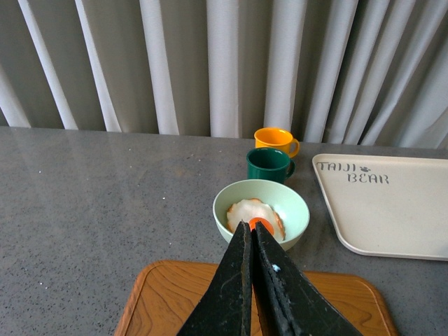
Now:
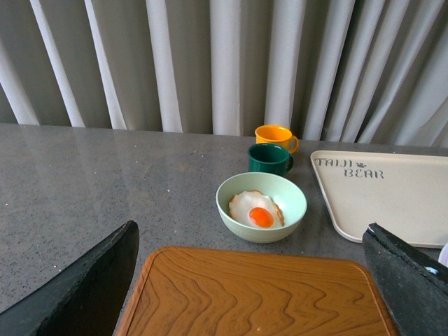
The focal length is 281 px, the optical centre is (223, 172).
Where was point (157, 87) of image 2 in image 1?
[152, 88]
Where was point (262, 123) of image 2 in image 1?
[262, 125]
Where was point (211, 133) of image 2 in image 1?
[208, 135]
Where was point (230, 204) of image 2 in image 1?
[228, 213]
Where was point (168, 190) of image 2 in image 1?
[163, 198]
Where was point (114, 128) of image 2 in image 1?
[108, 130]
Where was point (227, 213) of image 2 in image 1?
[225, 224]
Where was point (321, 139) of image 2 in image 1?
[323, 141]
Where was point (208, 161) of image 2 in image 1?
[206, 165]
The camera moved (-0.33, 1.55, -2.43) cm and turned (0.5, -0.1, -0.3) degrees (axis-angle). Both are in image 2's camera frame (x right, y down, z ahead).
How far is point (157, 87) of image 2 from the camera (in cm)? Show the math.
In image 1: (152, 88)
Lens distortion: small
Corrected for the turn = (152, 88) rotated by (-0.5, 0.1, 0.3) degrees = (153, 90)
Disparity in x = 153 - 157 = -4 px, too small to triangulate
Depth by eye ≈ 66.2 cm
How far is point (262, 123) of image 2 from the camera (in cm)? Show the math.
In image 1: (262, 125)
Lens distortion: small
Corrected for the turn = (262, 125) rotated by (-0.5, 0.1, 0.3) degrees = (263, 128)
Disparity in y = 128 - 123 = 5 px, too small to triangulate
Depth by eye ≈ 73.1 cm
